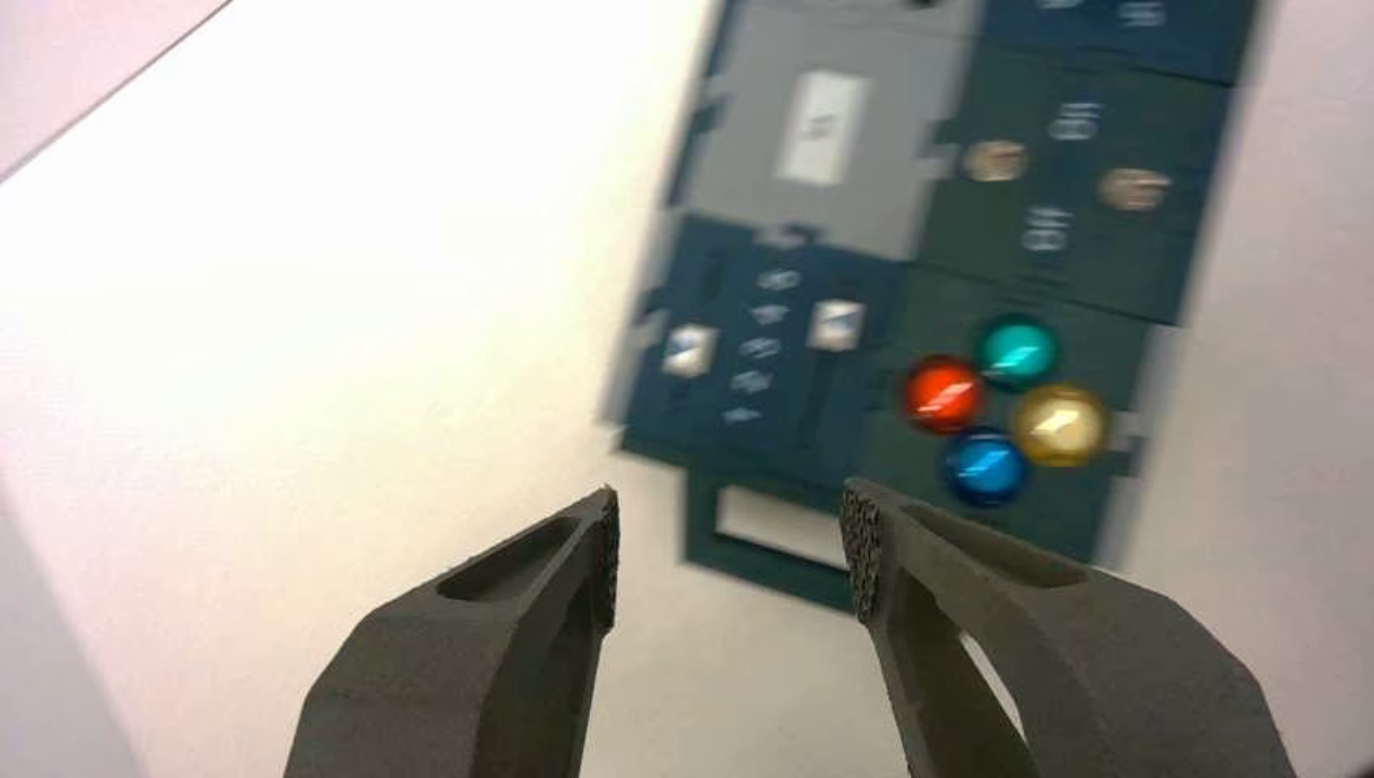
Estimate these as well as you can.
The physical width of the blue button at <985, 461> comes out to 3 cm.
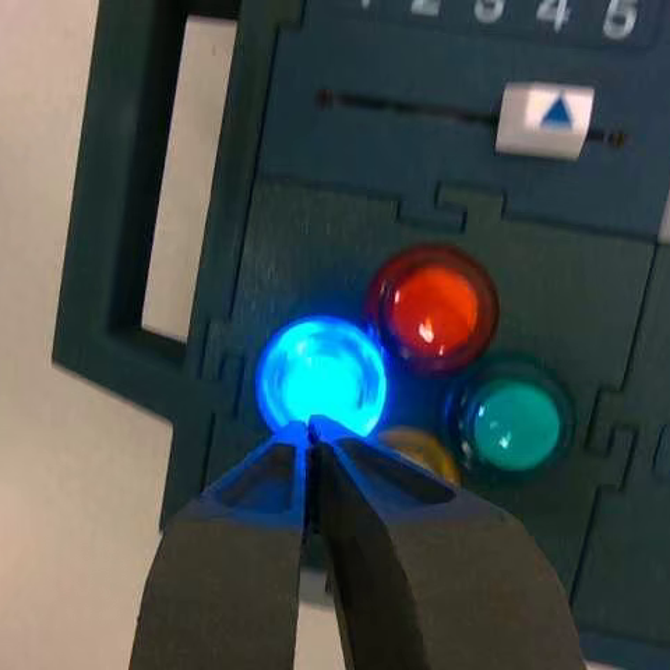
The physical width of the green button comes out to 2 cm.
